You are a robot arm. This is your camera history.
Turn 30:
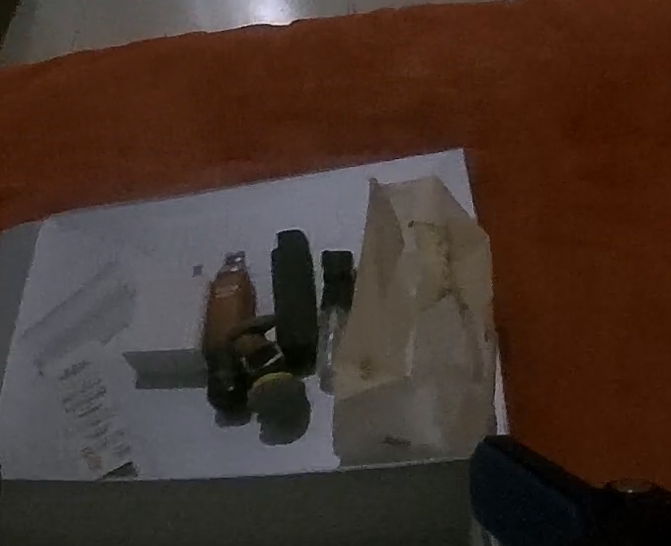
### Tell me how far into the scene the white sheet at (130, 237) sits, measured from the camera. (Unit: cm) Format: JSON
{"result_cm": 55.8}

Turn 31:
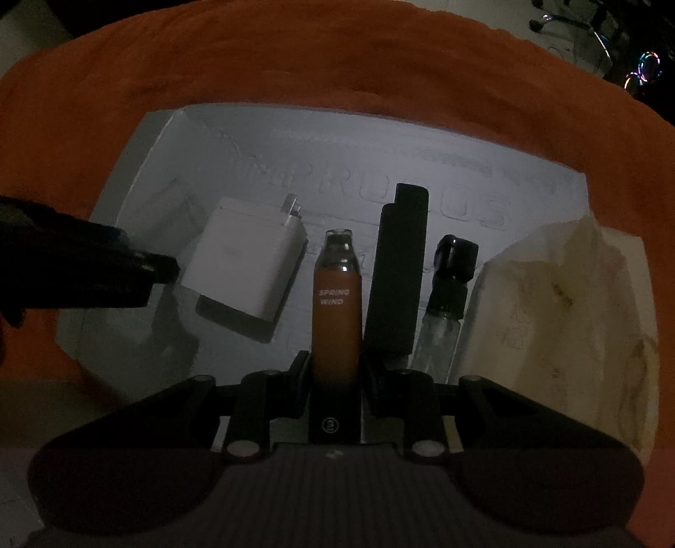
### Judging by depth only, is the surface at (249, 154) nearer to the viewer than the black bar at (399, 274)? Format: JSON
{"result": false}

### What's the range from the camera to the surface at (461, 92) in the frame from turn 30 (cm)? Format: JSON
{"result_cm": 59.3}

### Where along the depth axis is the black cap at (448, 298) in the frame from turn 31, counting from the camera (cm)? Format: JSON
{"result_cm": 15.3}

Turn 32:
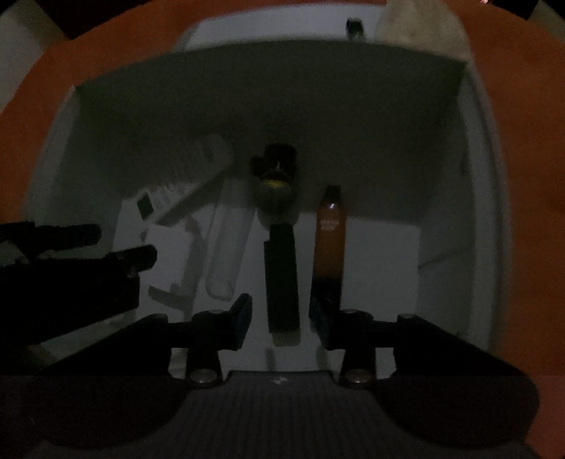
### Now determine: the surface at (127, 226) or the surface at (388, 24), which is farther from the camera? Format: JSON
{"result": "surface at (127, 226)"}

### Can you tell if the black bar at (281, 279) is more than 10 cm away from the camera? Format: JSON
{"result": true}

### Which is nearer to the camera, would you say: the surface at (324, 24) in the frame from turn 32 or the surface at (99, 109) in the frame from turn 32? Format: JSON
{"result": "surface at (99, 109) in the frame from turn 32"}

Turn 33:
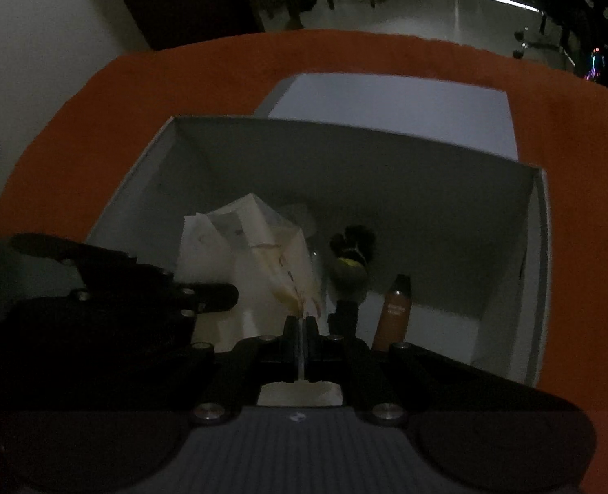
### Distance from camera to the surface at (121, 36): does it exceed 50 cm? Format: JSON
{"result": true}

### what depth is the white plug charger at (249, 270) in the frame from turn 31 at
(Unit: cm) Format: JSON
{"result_cm": 15.8}

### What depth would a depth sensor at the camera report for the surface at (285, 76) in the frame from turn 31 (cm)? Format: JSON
{"result_cm": 22.5}

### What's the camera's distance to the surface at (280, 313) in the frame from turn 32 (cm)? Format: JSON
{"result_cm": 20.6}

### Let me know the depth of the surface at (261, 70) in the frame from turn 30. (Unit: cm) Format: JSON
{"result_cm": 63.8}

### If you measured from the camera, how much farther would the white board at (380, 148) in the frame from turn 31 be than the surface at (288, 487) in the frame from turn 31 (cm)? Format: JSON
{"result_cm": 15.2}

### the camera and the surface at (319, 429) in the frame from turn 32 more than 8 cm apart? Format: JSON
{"result": false}

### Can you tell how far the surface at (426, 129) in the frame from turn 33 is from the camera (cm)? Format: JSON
{"result_cm": 33.7}

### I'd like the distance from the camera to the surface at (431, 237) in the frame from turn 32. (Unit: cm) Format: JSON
{"result_cm": 18.4}

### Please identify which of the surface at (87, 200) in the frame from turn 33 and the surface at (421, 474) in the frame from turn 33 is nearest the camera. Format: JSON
{"result": "surface at (421, 474) in the frame from turn 33"}

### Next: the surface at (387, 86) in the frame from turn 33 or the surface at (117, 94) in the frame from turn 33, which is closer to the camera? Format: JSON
{"result": "surface at (387, 86) in the frame from turn 33"}

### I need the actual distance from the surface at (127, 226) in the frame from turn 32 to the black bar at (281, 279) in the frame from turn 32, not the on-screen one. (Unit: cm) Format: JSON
{"result_cm": 18.7}

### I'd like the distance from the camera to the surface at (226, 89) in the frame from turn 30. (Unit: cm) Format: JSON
{"result_cm": 63.1}

